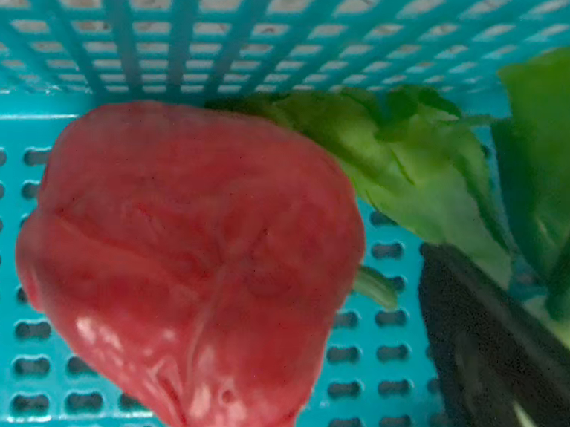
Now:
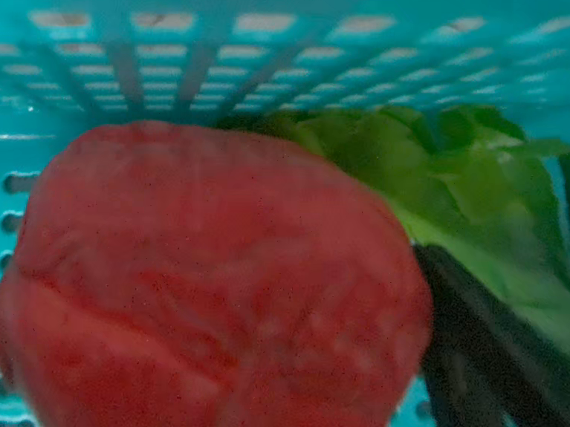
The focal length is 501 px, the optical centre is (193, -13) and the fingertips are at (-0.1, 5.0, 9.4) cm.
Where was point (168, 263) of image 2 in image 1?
[159, 199]
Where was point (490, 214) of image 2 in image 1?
[429, 176]
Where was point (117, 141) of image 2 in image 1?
[120, 112]
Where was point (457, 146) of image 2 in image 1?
[401, 119]
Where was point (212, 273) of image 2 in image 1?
[192, 206]
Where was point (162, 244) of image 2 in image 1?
[155, 184]
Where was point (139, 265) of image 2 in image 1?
[136, 201]
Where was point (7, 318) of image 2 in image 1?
[34, 246]
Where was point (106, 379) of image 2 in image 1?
[112, 290]
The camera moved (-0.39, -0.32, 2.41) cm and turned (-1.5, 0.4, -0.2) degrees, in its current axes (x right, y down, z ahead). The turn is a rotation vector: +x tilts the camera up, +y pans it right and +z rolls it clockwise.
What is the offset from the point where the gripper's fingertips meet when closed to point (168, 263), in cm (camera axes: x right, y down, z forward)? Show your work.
In image 1: (159, 199)
Lens distortion: small
Corrected for the turn = (159, 199) rotated by (1.5, -0.4, 0.2) degrees = (155, 184)
Disparity in y = 184 - 263 = -79 px
Pixels from centre = 184 - (-13) = 197 px
Depth = (focal length * move down - pixels from centre * move ahead) / disparity = (501 * (-0.32) - 197 * 2.41) / (-79) = (-160.32 - 474.77) / (-79) = -635.09 / (-79) = 8.0 cm
Right of the camera ≈ -0.4 cm
Down from the camera ≈ 4.2 cm
Offset = (right, down, depth) - fingertips = (-0.4, 4.2, 8.0) - (-0.1, 5.0, 9.4) = (-0.3, -0.8, -1.4) cm
Between the fingers? maybe
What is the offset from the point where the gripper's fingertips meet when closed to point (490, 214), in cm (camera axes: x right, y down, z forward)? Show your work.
In image 1: (429, 176)
Lens distortion: small
Corrected for the turn = (429, 176) rotated by (1.5, -0.4, 0.2) degrees = (422, 161)
Disparity in x = 422 - 490 = -68 px
Pixels from centre = 422 - 193 = 229 px
Depth = (focal length * move right - pixels from centre * move ahead) / disparity = (501 * (-0.39) - 229 * 2.41) / (-68) = (-195.39 - 551.89) / (-68) = -747.28 / (-68) = 11.0 cm
Right of the camera ≈ 6.5 cm
Down from the camera ≈ 4.7 cm
Offset = (right, down, depth) - fingertips = (6.5, 4.7, 11.0) - (-0.1, 5.0, 9.4) = (6.6, -0.3, 1.6) cm
Between the fingers? no
